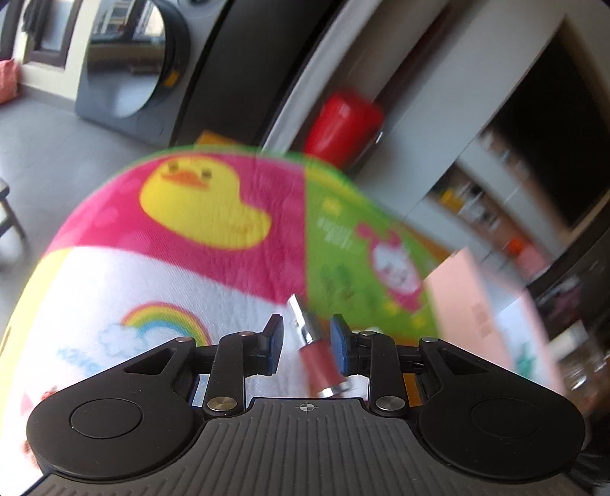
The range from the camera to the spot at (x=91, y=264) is 14.9 cm.
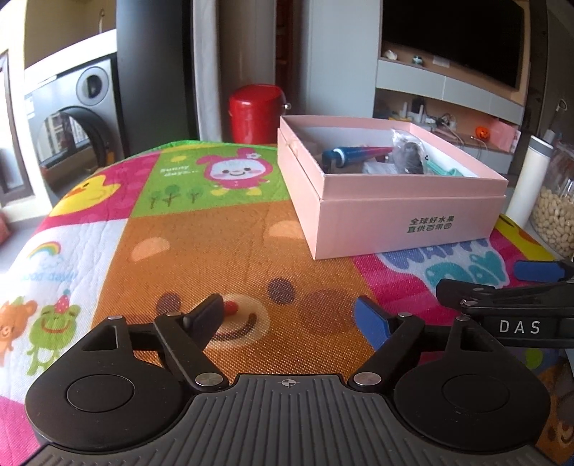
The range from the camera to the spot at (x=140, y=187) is 29.3 cm.
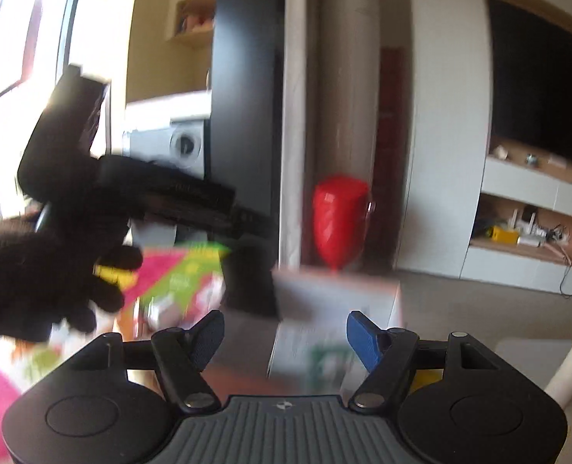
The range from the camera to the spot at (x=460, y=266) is 150.6 cm.
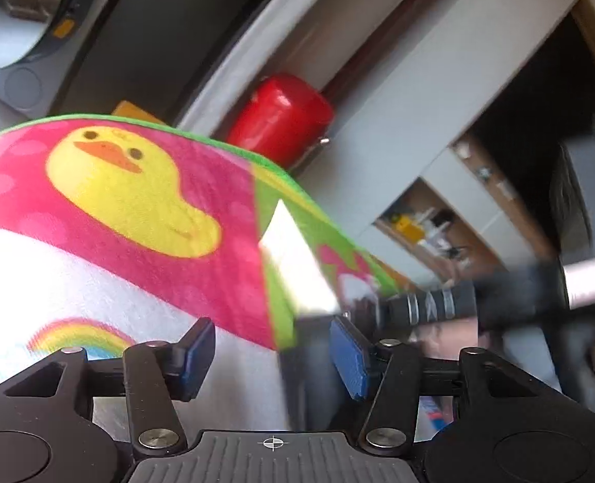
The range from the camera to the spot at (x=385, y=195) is 179.0 cm.
